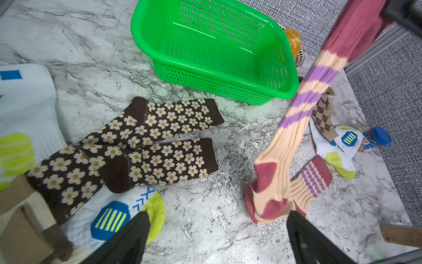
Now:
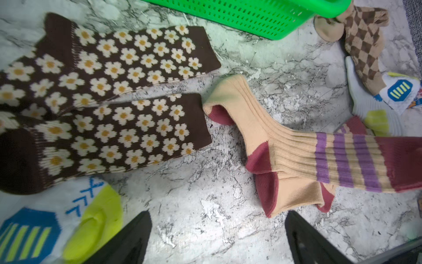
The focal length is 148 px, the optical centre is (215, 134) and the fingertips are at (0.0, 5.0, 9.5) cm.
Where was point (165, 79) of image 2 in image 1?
[191, 129]
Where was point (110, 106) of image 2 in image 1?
[160, 144]
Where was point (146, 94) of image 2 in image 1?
[179, 138]
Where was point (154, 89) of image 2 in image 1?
[184, 135]
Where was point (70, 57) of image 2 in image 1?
[142, 117]
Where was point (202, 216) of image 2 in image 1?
[211, 220]
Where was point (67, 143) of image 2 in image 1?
[140, 164]
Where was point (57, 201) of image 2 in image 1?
[129, 199]
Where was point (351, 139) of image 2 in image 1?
[316, 172]
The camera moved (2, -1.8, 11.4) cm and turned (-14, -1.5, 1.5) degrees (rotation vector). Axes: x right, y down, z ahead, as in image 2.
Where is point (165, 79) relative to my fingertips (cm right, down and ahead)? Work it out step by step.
Match in image 1: (191, 129)
Lens distortion: small
Corrected for the turn = (191, 129) rotated by (14, 1.5, -1.5) degrees = (194, 92)
Disparity in x = 194 - 165 = 29 px
Pixels from centre = 194 - 215 = -21 px
Depth = (focal length · move right - pixels from centre · move ahead) / disparity = (148 · 2 - (-21) · 11.4) / 29 = (296 - (-239.4)) / 29 = 535.4 / 29 = 18.5 cm
Right of the camera ≈ -6.2 cm
Down from the camera ≈ -6.4 cm
Offset = (right, down, depth) - fingertips = (-6.2, -6.4, 18.5) - (0.0, 5.0, 9.5) = (-6.2, -11.4, 9.0) cm
Between the fingers? no
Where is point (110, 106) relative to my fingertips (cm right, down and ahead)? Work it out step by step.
Match in image 1: (160, 144)
Lens distortion: small
Corrected for the turn = (160, 144) rotated by (14, 1.5, -1.5) degrees = (164, 109)
Disparity in x = 164 - 110 = 54 px
Pixels from centre = 164 - 215 = -51 px
Depth = (focal length · move right - pixels from centre · move ahead) / disparity = (148 · 2 - (-51) · 11.4) / 54 = (296 - (-581.4)) / 54 = 877.4 / 54 = 16.2 cm
Right of the camera ≈ -11.6 cm
Down from the camera ≈ -2.9 cm
Offset = (right, down, depth) - fingertips = (-11.6, -2.9, 16.2) - (0.0, 5.0, 9.5) = (-11.6, -7.9, 6.7) cm
Between the fingers? no
